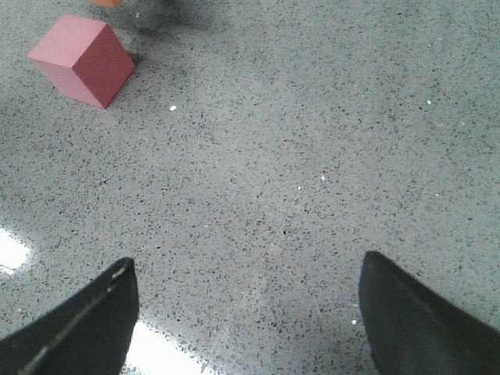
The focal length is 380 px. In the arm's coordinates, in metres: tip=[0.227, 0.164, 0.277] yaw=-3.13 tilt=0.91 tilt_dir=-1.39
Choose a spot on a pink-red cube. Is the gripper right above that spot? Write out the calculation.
Pink-red cube: at (82, 56)
Spot straight below the gripper: (313, 351)
Error right in the image ≈ -0.176 m
Error up in the image ≈ 0.245 m
Image right, in the arm's axes = (cos(yaw), sin(yaw)) = (cos(-3.13), sin(-3.13)) = (-1.000, -0.012)
Image up, in the arm's axes = (-sin(yaw), cos(yaw)) = (0.012, -1.000)
Move = error right · image right + error up · image up = -0.176 · (-1.000, -0.012) + 0.245 · (0.012, -1.000) = (0.179, -0.243) m
Target = tip + move = (0.227, 0.164) + (0.179, -0.243) = (0.406, -0.079) m
Length of the move = √(0.179² + (-0.243)²) = 0.302 m
Lined up (within 0.02 m)? 0.302 ≥ 0.02, so no
